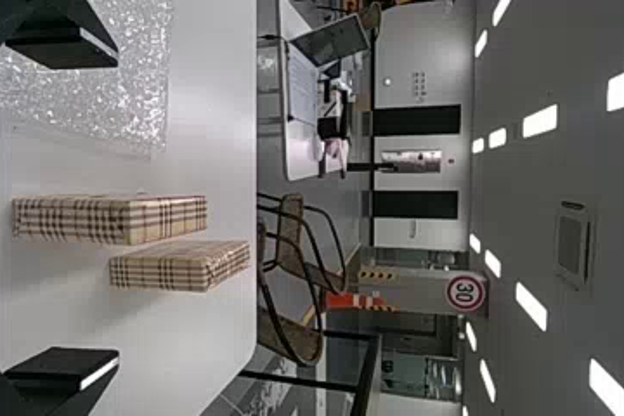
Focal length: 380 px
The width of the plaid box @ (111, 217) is three centimetres.
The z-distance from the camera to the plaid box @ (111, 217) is twenty-five centimetres.
